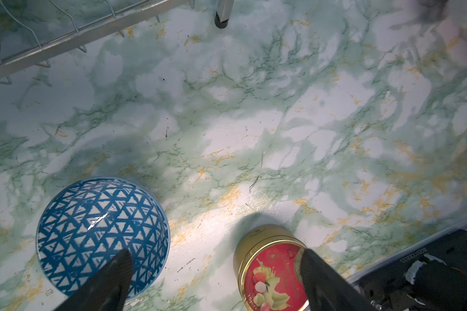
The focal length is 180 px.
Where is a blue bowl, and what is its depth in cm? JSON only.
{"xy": [104, 216], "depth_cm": 19.8}
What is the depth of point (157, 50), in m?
0.21
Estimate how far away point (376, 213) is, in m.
0.28
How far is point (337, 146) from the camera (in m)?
0.26
